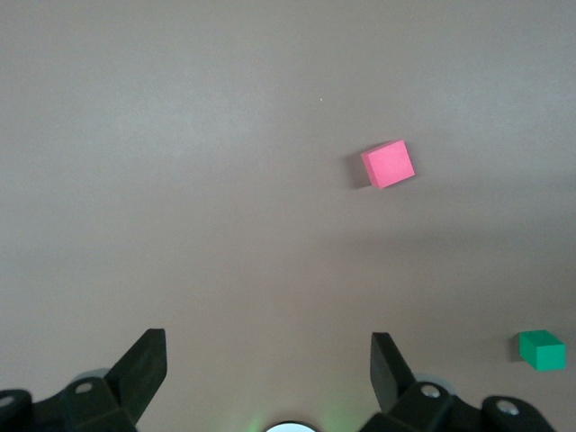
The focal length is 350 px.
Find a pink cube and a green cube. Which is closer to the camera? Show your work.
Pink cube: at (387, 162), depth ≈ 55.3 cm
Green cube: at (543, 350), depth ≈ 61.7 cm
Comparison: 55.3 < 61.7
Answer: pink cube
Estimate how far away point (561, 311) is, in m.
0.65
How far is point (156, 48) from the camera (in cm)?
57.8
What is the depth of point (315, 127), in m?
0.60
